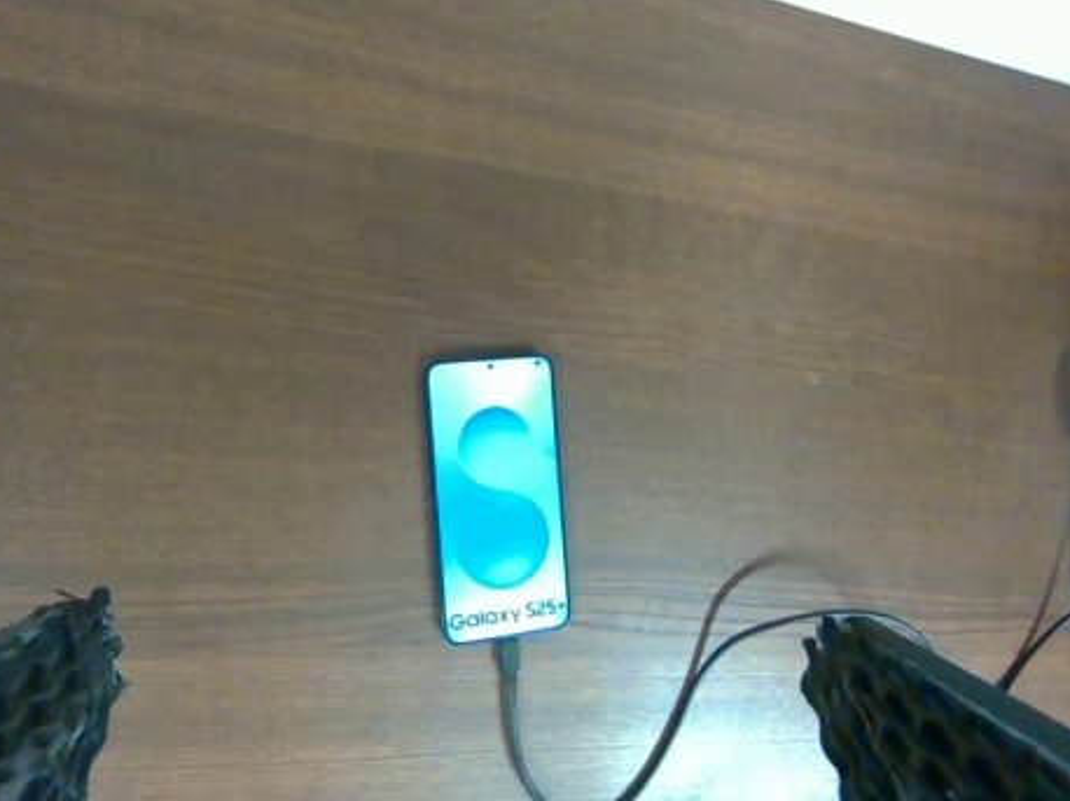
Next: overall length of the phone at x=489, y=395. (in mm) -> 156 millimeters
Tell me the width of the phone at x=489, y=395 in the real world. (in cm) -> 7.5 centimeters
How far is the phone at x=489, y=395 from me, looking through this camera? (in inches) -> 16.8 inches
